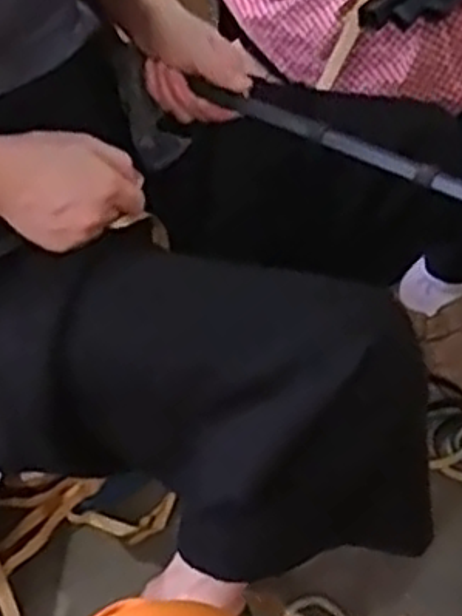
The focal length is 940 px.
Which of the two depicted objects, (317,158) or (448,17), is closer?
(317,158)

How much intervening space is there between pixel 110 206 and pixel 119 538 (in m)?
0.487

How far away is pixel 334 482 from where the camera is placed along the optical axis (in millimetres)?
698

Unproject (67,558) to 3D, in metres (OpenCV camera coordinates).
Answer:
(-0.184, 0.281, 1.035)

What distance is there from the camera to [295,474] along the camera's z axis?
0.680m

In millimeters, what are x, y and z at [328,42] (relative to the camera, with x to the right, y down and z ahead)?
(107, -285, 1070)

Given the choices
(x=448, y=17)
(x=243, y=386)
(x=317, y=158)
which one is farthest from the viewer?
(x=448, y=17)

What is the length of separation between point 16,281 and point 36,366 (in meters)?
0.063

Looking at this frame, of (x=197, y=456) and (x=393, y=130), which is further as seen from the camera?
(x=393, y=130)

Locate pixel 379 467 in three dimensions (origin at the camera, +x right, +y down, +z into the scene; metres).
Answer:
(0.113, 0.121, 0.703)

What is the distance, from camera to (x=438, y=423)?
3.867ft

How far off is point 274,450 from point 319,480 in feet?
0.161

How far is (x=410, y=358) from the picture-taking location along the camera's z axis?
64.5 cm

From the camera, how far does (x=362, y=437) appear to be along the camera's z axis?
26.53 inches

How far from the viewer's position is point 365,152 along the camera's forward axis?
686 millimetres

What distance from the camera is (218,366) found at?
2.211ft

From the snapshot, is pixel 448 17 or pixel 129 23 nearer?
pixel 129 23

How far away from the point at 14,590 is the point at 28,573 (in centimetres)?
2.4

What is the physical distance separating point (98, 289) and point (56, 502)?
1.445 ft

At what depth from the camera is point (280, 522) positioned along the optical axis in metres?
0.713

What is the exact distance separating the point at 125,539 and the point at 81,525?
5.4 centimetres

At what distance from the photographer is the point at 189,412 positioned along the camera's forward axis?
68.4 cm

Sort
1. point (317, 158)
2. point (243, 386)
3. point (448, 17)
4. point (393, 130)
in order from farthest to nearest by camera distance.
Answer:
1. point (448, 17)
2. point (393, 130)
3. point (317, 158)
4. point (243, 386)
